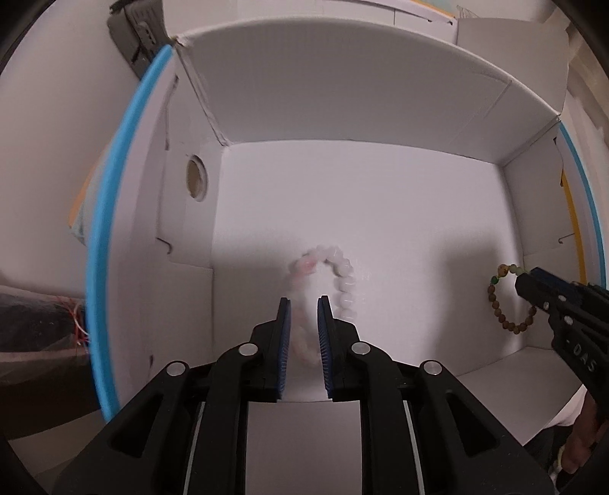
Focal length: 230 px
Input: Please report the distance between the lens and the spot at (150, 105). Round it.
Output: The camera sees the spot at (150, 105) at a depth of 8 centimetres.
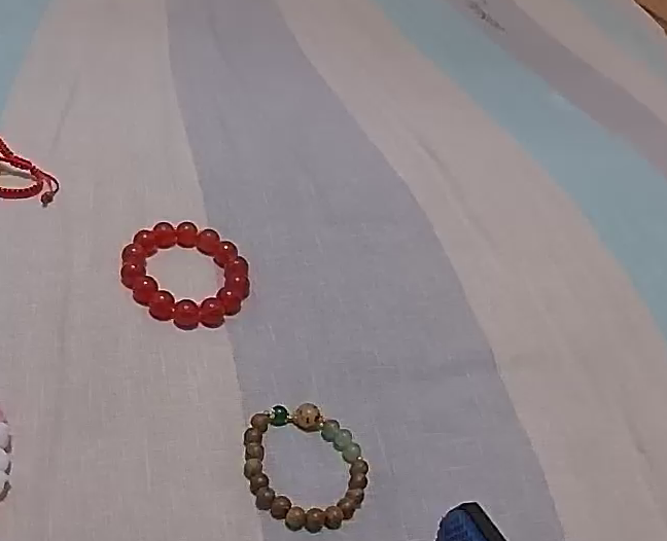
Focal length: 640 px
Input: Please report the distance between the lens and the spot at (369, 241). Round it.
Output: The camera sees the spot at (369, 241) at a depth of 40 centimetres.
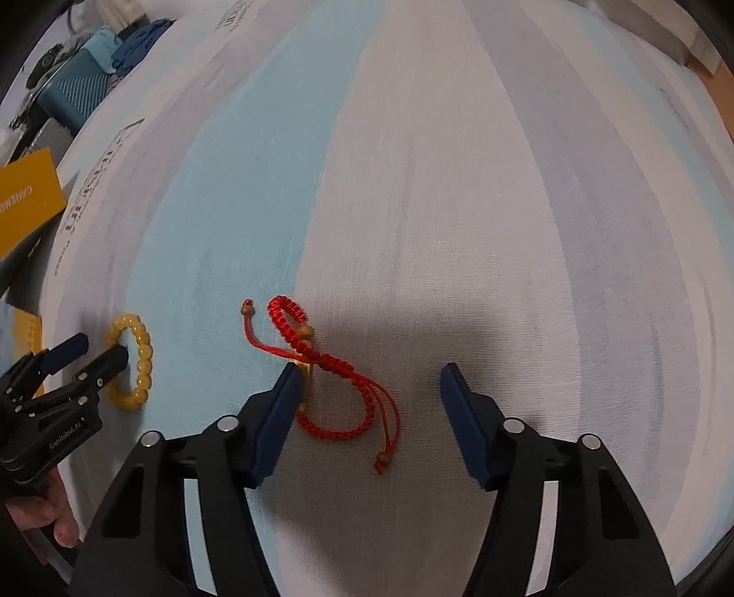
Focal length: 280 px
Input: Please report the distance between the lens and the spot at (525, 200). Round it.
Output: The camera sees the spot at (525, 200) at a depth of 15 centimetres.
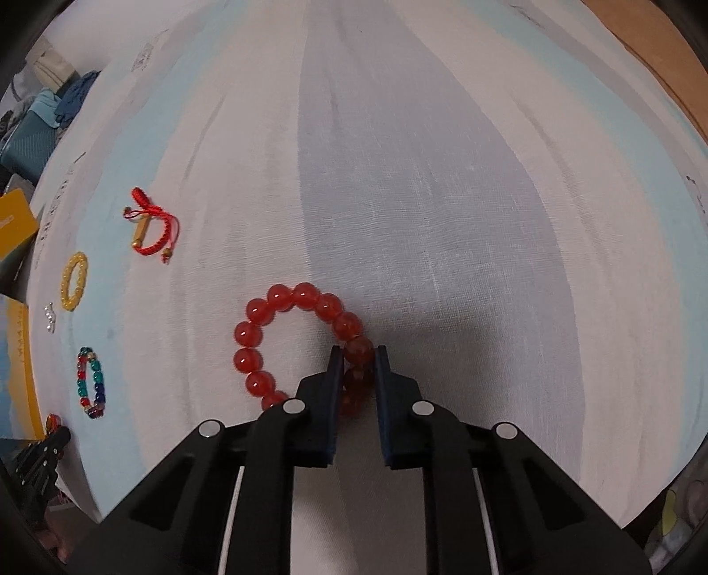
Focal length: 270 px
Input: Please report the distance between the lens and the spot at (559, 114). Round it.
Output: The camera sees the spot at (559, 114) at a depth of 17 centimetres.
